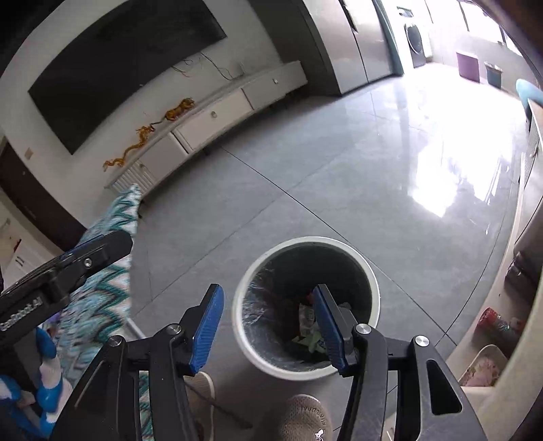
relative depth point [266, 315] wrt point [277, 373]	139 mm.
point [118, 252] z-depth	112 mm.
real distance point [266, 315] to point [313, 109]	1500 mm.
